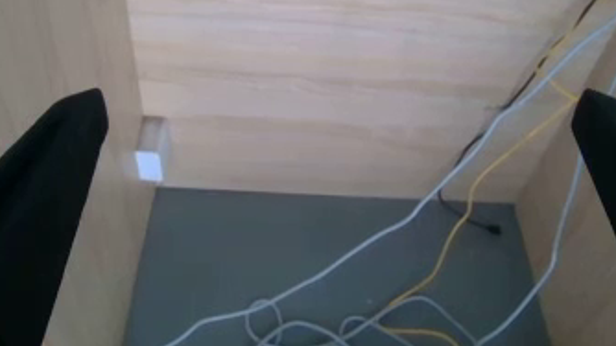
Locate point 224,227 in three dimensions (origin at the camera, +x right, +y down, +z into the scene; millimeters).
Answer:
(-154, 102, 1171)

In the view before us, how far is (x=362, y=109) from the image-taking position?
3.450 ft

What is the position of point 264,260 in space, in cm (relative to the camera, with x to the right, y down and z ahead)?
(-7.6, 15.9, 114.2)

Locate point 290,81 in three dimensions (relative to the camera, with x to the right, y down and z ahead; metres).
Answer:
(-0.026, -0.146, 0.996)

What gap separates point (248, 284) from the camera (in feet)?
3.656

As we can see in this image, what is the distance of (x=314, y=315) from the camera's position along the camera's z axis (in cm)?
109.5

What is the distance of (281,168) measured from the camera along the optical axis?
116.8 centimetres

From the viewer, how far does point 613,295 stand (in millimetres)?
948

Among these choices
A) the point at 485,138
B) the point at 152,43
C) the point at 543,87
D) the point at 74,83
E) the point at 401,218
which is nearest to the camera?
the point at 74,83

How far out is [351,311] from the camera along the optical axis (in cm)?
110.3

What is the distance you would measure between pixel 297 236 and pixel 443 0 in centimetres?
51.2

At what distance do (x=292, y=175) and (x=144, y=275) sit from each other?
1.050ft

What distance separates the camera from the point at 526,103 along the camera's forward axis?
104.2 cm

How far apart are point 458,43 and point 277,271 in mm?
507

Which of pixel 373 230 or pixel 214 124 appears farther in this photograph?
pixel 373 230

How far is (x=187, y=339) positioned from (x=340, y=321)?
0.854ft

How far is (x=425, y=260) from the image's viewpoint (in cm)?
116.9

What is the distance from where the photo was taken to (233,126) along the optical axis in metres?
1.072

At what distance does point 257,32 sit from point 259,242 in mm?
415

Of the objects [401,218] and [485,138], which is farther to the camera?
[401,218]

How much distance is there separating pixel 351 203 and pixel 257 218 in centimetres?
18.5

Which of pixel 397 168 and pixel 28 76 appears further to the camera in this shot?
pixel 397 168

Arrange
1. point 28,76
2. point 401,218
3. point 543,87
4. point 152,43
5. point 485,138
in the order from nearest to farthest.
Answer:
1. point 28,76
2. point 152,43
3. point 543,87
4. point 485,138
5. point 401,218
